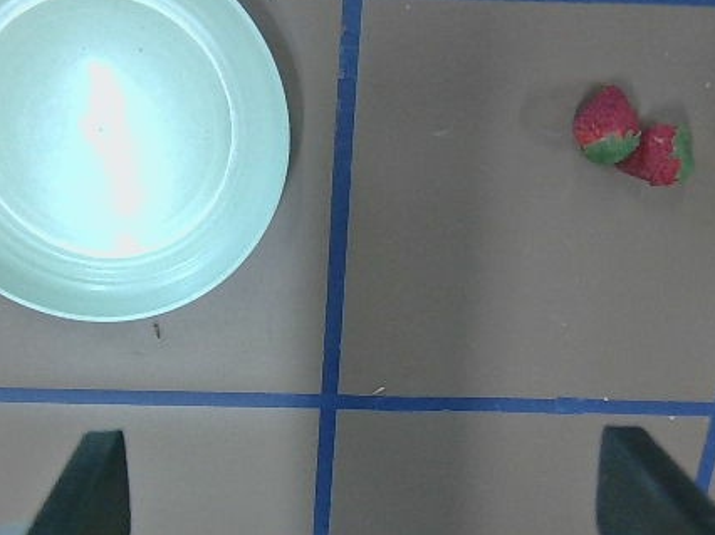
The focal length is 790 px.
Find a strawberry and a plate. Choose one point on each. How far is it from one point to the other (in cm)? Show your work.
Strawberry: at (606, 121), depth ~ 38.8 cm
Plate: at (88, 109), depth ~ 40.1 cm
Offset across the image ~ 26.0 cm
Depth offset = 40.1 - 38.8 = 1.3 cm
Distance = sqrt(offset across the image**2 + depth offset**2) = sqrt(26.0**2 + 1.3**2) = 26.0 cm
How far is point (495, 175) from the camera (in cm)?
42.4
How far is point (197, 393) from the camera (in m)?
0.466
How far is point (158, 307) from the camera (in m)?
0.418
